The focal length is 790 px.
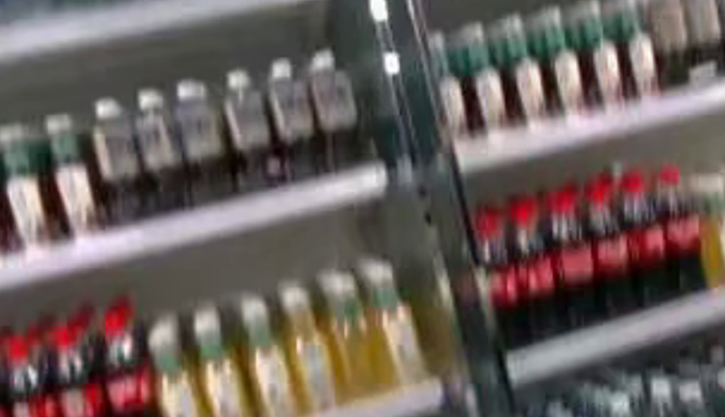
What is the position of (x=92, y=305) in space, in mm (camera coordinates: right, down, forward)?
(-499, 180, 1455)

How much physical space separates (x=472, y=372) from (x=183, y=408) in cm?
44.5

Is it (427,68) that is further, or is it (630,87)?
(630,87)

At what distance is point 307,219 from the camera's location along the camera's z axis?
5.054 ft

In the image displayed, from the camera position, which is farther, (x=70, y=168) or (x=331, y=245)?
(x=331, y=245)

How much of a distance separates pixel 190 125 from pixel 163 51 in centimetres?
23.2

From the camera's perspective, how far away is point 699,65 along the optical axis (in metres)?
1.437

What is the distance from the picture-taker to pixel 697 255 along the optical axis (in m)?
1.392

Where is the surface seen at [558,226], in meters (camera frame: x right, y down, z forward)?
(0.337, 0.032, 1.350)

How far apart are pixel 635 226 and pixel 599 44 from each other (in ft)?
1.053

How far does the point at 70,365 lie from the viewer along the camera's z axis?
118.5 centimetres

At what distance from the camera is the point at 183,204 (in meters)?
1.254

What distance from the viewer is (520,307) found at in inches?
52.16

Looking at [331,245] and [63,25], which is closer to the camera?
[63,25]

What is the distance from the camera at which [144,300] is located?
148.4cm

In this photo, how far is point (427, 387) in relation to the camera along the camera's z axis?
4.075 ft

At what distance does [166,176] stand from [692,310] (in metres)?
0.898

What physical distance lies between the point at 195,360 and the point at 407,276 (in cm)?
36.4

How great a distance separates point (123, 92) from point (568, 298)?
0.891 m

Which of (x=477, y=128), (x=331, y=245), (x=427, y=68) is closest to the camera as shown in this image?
(x=427, y=68)

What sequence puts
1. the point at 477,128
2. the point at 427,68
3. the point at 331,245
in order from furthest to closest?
the point at 331,245 > the point at 477,128 > the point at 427,68

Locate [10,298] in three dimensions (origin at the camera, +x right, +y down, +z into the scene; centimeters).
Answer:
(-63.7, 16.3, 142.8)

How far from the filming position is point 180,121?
48.57 inches
